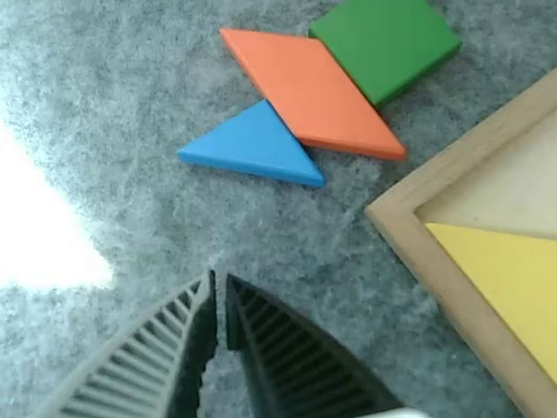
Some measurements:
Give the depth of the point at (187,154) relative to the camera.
I'd say 14 cm.
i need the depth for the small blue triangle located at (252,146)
Estimated at 14 cm.
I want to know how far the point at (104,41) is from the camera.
Maybe 16 cm.
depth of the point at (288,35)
I'd estimate 15 cm.
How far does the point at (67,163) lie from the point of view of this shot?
I'd estimate 15 cm.
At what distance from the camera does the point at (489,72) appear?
15 cm from the camera.
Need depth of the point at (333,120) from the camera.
Depth: 14 cm.
